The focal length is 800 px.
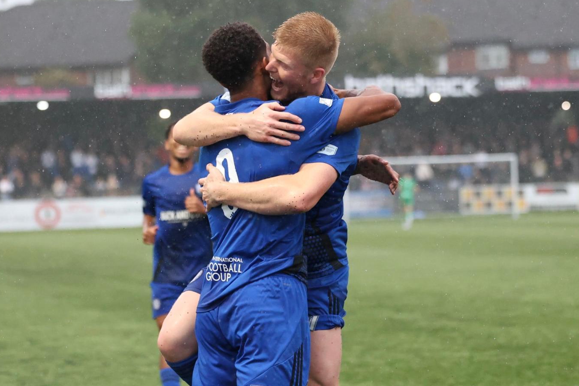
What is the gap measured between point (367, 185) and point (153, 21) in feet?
43.4

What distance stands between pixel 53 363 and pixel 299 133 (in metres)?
4.63

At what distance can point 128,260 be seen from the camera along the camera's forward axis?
15616 millimetres

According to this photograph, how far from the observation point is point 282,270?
2763 mm

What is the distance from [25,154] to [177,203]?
88.6 feet

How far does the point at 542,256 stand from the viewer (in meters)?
14.5

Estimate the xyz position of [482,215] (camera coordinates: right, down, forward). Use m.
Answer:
(6.47, 0.75, 26.70)

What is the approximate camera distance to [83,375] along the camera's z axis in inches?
242

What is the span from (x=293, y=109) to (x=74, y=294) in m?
9.14

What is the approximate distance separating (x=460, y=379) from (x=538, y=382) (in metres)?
0.54

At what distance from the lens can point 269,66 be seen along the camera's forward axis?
2.85 meters

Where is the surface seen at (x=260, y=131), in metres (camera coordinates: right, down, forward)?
(-0.10, -0.21, 2.75)

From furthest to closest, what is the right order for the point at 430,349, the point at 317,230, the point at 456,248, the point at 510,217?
the point at 510,217
the point at 456,248
the point at 430,349
the point at 317,230

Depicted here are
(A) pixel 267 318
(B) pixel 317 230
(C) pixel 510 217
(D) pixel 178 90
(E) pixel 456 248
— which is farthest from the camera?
(D) pixel 178 90

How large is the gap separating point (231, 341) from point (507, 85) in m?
31.7

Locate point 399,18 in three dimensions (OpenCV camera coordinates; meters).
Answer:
(4.56, -7.20, 32.82)

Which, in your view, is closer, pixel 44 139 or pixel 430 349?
pixel 430 349

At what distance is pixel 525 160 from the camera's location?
32.3m

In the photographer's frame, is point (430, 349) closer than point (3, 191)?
Yes

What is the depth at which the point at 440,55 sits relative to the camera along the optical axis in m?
35.4

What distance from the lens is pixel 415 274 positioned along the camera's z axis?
12.4m

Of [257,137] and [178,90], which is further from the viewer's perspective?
[178,90]

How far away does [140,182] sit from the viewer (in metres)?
28.2
